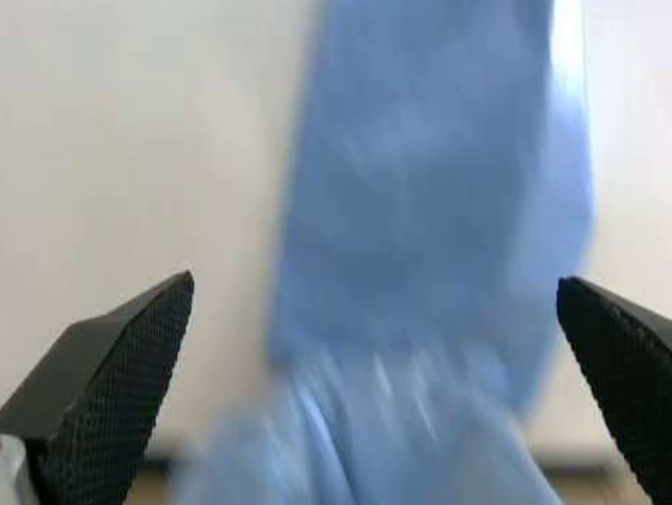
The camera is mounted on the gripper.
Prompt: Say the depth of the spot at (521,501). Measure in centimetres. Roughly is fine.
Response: 36 centimetres

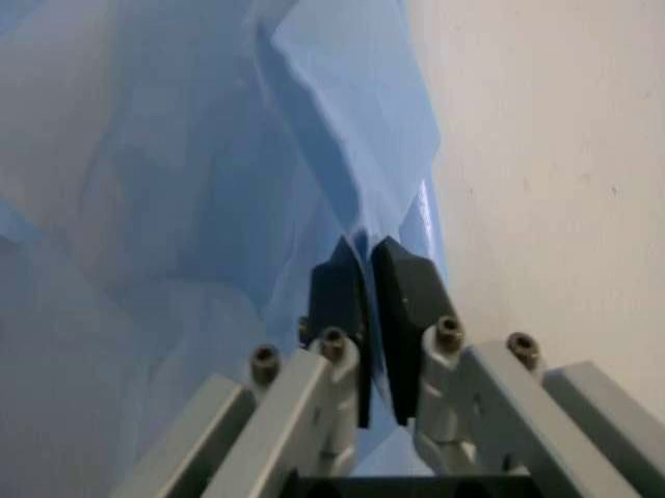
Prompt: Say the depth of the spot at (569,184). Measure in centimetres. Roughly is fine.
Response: 24 centimetres

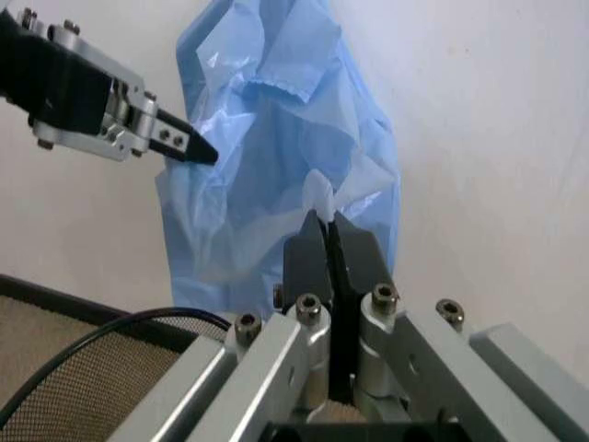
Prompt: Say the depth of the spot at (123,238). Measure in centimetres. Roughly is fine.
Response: 62 centimetres

